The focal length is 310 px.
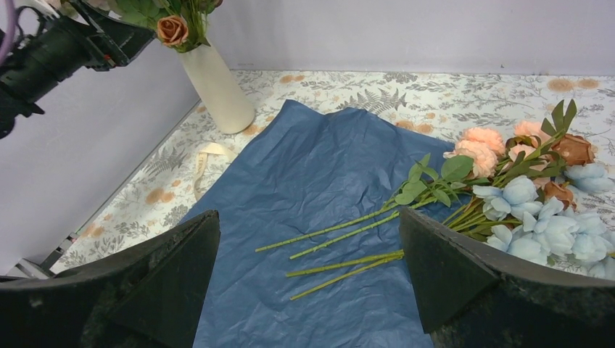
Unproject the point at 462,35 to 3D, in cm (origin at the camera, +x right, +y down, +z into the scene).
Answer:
(30.9, -29.0, 63.2)

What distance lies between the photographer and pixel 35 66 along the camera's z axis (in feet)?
1.332

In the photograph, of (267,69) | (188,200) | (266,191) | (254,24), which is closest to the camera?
(266,191)

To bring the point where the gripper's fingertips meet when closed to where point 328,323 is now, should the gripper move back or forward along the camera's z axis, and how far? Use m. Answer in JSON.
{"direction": "forward", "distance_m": 0.272}

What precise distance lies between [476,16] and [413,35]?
0.409 feet

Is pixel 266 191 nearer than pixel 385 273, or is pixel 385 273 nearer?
pixel 385 273

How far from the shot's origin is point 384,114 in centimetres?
66.0

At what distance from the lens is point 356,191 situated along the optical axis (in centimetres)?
52.8

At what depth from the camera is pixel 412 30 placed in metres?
0.668

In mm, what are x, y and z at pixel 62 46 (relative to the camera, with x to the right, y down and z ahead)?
(-335, -178, 419)

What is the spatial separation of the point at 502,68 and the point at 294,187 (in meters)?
0.499

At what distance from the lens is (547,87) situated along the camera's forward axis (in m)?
0.580

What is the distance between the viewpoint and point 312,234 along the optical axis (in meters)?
0.515

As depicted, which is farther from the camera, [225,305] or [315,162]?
[315,162]

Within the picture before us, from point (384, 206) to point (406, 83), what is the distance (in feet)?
1.125

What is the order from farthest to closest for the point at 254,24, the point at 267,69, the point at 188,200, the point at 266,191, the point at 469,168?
the point at 267,69
the point at 254,24
the point at 188,200
the point at 266,191
the point at 469,168

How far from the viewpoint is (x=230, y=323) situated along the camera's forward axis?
462 mm

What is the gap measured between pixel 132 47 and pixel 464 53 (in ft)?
2.060

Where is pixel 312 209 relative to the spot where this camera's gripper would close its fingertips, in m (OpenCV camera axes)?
(0.005, 0.036, 0.393)

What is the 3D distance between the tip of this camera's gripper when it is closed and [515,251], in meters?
0.333

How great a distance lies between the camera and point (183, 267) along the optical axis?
0.353ft

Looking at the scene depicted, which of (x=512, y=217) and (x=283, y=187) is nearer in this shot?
(x=512, y=217)

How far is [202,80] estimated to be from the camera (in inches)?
25.78

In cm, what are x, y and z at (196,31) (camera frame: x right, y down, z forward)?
(-21.9, -28.0, 59.6)

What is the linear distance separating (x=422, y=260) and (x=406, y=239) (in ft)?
0.069

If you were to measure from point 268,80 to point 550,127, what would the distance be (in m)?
0.678

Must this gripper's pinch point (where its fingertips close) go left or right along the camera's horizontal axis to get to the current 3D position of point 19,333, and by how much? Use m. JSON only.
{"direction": "left", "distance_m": 0.048}
